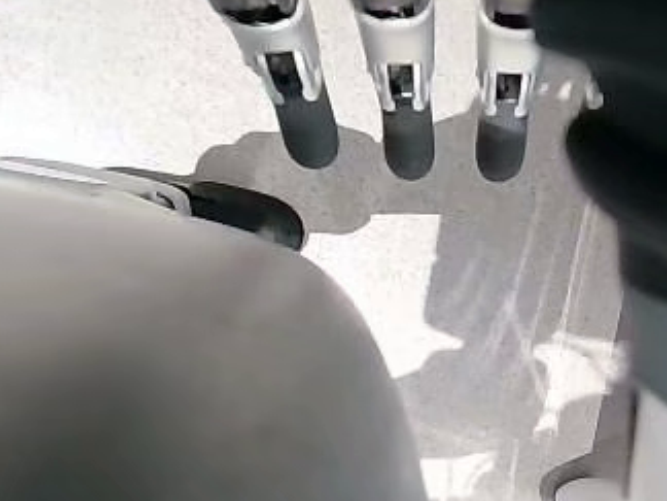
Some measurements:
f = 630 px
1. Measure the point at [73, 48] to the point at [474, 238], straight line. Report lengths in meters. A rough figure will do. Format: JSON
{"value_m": 0.43}
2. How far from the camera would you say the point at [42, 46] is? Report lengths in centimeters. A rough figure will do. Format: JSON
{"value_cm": 68}
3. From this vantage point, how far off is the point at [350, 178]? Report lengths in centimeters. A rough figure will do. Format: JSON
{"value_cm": 70}
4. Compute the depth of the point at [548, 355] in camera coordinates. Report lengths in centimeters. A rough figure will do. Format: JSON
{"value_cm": 72}
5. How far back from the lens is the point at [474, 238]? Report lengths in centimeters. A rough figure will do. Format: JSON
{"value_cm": 71}
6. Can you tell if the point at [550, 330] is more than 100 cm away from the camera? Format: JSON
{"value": false}
